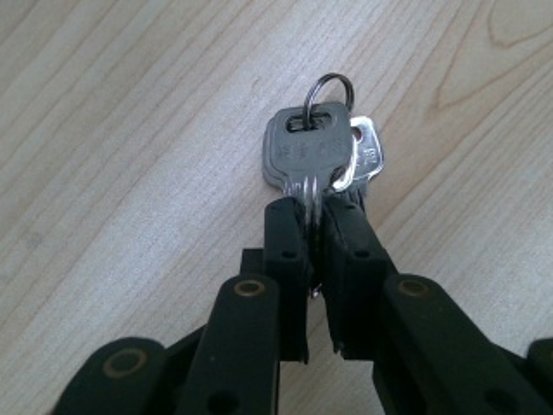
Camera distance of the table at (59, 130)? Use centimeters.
11.8 centimeters.
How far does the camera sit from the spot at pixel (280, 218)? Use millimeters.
89 millimeters.
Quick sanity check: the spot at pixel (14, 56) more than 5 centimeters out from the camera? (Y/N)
Y.
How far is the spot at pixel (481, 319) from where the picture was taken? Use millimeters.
117 millimeters.
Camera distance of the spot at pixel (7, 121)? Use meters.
0.118 meters.
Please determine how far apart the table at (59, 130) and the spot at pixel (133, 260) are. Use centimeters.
4.8 centimeters.
